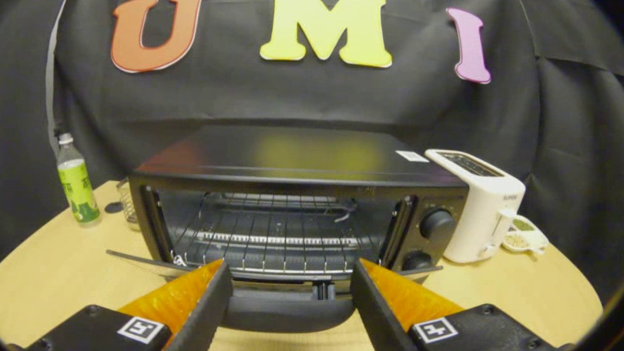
Q1. How far back from the lens is the open toaster oven at pixel column 294, row 206? Tell me briefly.
A1. 43.5cm, roughly.

Q2. Camera distance of the spot at column 468, row 52? Tell me briefly.
A2. The camera is 58.7cm from the spot at column 468, row 52.

Q3. nearer the camera? the spot at column 195, row 179 or the spot at column 401, row 93
Tell me briefly.
A3. Should be the spot at column 195, row 179.

Q4. Does the spot at column 103, row 111 appear closer to the camera than the spot at column 460, row 133 in this picture?
A4. Yes

Q5. Along the viewing direction, how far away is the spot at column 249, row 123? Tell me briefly.
A5. About 57.1cm.

